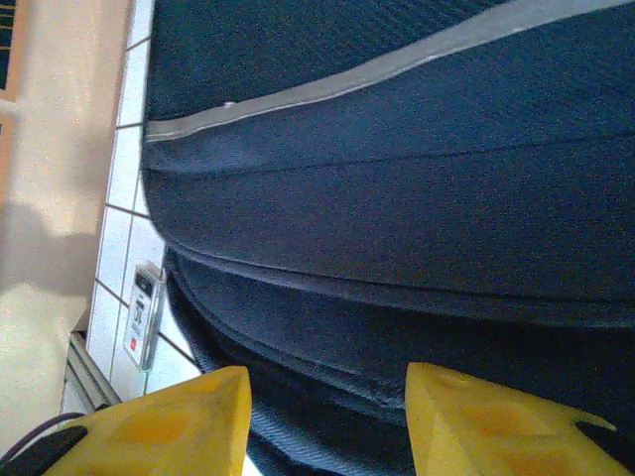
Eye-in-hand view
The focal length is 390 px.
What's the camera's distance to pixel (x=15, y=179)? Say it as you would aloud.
Twenty inches
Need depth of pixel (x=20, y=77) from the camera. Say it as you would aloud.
Twenty inches
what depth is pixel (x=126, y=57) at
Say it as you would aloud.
Twenty inches
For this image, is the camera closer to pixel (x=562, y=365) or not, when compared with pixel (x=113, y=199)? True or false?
True
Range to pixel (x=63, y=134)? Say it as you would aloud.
Twenty-one inches
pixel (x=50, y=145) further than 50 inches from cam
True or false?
False
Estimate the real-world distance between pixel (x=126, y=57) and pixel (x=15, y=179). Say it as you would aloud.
Nine inches
